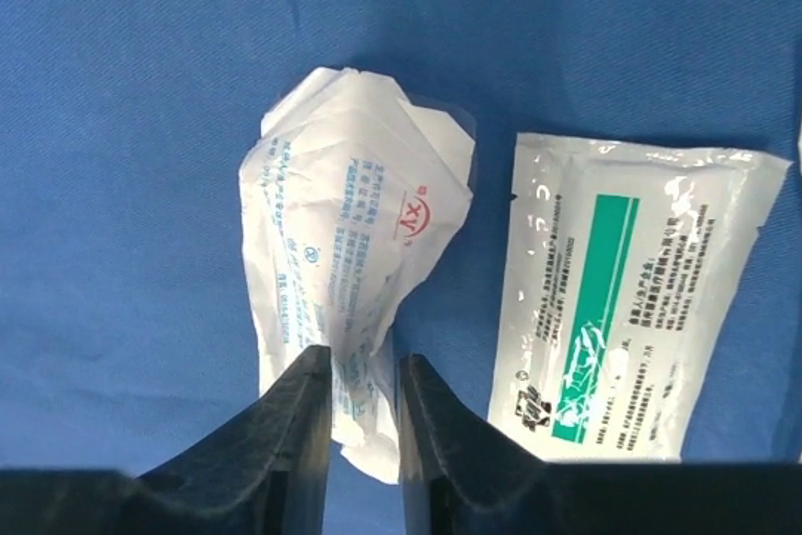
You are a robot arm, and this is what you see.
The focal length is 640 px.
[request] Which way is the cloth near (x=18, y=77) from the fingertips, left or right, and how far? Round it. Spell it out.
[reply] Left: eight centimetres
[request] Along the approach axis only, how far from the fingertips to the cloth near (x=18, y=77)? Round it. Spell it out.
[reply] Five centimetres
